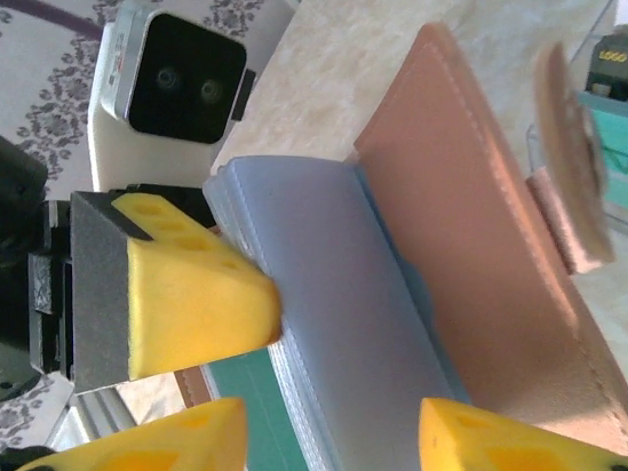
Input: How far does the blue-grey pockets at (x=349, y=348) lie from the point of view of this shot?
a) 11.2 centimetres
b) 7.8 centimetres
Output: a
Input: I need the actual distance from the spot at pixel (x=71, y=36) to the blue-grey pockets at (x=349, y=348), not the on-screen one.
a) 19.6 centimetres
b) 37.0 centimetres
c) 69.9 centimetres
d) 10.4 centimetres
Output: c
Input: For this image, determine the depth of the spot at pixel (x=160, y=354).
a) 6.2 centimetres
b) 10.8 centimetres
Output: b
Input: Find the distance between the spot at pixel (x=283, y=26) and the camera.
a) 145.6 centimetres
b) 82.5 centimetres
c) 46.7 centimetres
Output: b
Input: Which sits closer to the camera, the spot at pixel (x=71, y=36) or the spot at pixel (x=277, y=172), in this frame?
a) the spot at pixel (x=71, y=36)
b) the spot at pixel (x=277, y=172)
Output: b
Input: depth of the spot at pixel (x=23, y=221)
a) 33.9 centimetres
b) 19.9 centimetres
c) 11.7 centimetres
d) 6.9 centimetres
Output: b
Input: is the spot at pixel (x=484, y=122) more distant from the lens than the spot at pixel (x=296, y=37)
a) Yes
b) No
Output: b
